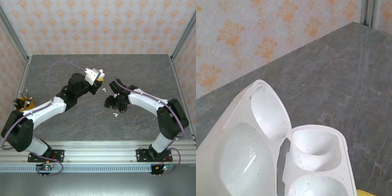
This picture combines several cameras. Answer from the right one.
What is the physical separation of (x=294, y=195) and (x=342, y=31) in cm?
68.0

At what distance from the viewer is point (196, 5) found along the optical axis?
0.455 metres

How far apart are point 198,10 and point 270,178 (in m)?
0.452

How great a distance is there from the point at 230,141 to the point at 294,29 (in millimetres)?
583

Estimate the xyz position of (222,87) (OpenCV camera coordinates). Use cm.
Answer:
(-14.6, -2.1, 55.3)

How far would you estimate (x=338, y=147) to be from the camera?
8.8 cm

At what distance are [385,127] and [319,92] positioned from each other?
0.145 meters

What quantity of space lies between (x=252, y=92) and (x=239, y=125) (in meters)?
0.016

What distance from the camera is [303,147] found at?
0.096 metres

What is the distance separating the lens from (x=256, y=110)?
87 mm

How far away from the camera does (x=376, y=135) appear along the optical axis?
1.363 ft

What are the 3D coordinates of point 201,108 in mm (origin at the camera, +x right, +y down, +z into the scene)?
(-174, 20, 505)

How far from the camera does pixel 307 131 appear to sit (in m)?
0.096

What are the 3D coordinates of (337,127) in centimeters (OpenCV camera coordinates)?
(7.4, 5.0, 43.6)

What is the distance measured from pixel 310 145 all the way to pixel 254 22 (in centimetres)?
48.6

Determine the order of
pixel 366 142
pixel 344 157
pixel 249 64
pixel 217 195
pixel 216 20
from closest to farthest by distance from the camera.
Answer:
pixel 217 195, pixel 344 157, pixel 366 142, pixel 216 20, pixel 249 64

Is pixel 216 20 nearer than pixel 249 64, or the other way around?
pixel 216 20

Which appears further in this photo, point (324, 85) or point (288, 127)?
point (324, 85)

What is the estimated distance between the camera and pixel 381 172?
363 millimetres

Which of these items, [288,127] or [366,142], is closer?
[288,127]

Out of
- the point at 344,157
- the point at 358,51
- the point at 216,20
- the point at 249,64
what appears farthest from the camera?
the point at 358,51

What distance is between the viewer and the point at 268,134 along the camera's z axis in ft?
0.288

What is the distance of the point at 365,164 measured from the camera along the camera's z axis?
1.229 feet
